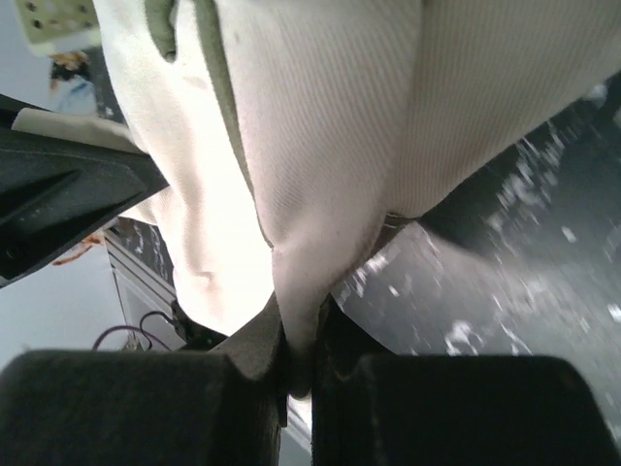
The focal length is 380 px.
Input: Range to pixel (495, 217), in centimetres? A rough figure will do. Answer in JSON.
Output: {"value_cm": 23}
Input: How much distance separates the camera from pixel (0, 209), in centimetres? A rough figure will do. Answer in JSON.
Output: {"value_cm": 14}
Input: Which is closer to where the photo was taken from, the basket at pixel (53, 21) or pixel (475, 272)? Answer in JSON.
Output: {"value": "pixel (475, 272)"}
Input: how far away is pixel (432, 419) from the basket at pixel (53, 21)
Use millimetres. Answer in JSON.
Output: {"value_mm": 470}
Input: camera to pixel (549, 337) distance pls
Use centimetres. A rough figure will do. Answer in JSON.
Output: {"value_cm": 23}
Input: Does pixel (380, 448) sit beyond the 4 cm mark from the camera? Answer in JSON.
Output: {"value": false}
